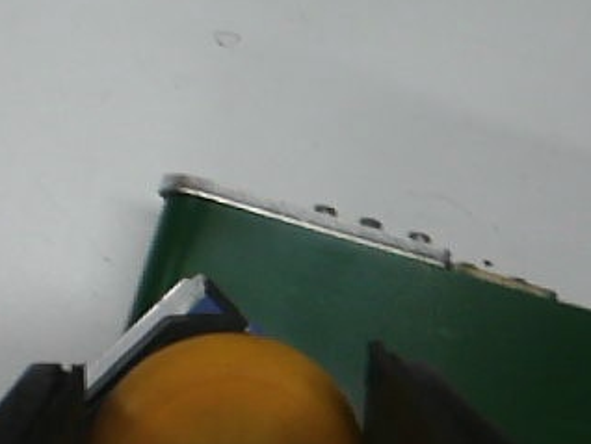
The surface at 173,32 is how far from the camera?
about 32.4 centimeters
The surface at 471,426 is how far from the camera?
about 10.4 centimeters
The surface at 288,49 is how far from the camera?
about 33.2 centimeters
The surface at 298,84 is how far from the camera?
about 33.0 centimeters
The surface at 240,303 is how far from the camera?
about 24.2 centimeters
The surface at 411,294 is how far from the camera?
about 25.2 centimeters
